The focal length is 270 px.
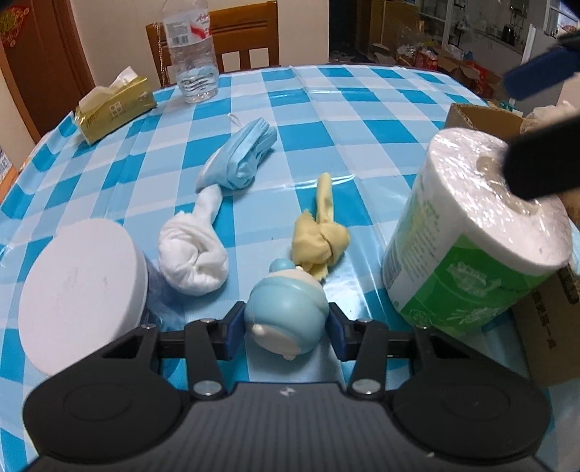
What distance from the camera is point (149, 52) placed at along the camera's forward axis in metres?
1.37

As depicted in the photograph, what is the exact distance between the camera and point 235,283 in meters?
0.19

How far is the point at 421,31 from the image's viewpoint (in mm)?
2489

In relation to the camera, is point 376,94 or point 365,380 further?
point 376,94

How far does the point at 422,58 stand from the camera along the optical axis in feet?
7.40

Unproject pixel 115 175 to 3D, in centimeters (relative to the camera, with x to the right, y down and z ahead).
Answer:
(-20.9, -8.3, 27.5)

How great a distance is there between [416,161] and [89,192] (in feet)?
1.27

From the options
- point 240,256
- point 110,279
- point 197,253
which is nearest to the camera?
point 110,279

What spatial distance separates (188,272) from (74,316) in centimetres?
7.8

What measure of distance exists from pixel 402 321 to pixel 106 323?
175mm

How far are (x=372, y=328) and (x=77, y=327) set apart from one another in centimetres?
13.4

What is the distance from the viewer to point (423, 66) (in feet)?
7.54

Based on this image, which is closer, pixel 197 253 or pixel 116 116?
pixel 197 253

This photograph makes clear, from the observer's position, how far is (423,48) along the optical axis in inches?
92.77

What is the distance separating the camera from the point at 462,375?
0.184 feet

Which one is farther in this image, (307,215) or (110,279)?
(307,215)

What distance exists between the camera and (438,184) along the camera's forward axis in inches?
4.06

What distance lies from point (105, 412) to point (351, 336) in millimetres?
92

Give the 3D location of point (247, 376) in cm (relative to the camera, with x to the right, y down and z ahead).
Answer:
(-2.4, 8.1, 15.1)

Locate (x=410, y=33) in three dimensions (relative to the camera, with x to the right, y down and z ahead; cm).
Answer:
(161.8, -276.0, 246.3)

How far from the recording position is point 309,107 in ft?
1.11

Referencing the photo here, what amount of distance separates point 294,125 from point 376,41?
369.8cm

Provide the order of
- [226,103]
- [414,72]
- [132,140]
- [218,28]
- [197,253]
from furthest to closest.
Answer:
[218,28]
[414,72]
[226,103]
[132,140]
[197,253]
